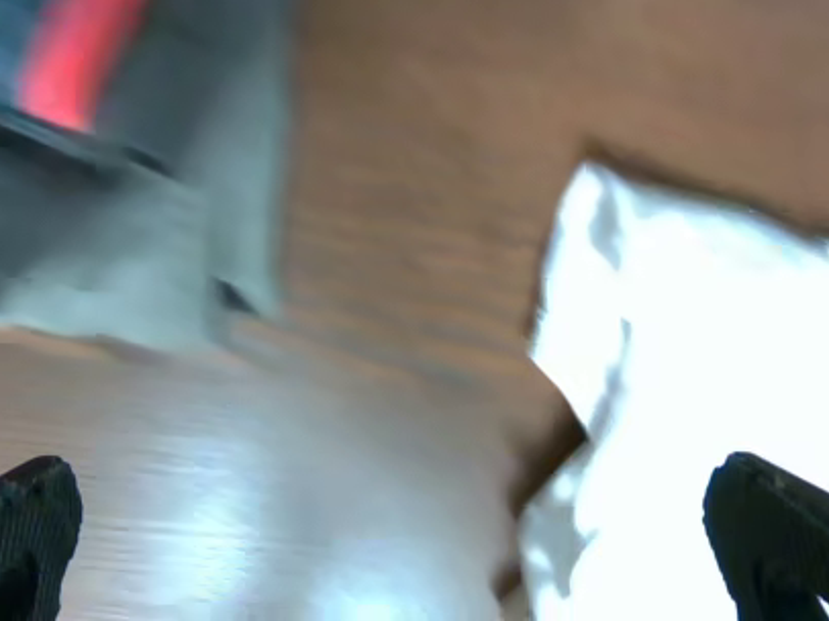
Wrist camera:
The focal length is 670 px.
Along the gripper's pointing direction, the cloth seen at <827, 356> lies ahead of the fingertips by 7.8 in.
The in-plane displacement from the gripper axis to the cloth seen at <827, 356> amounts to 8.4 in right and 4.5 in down.
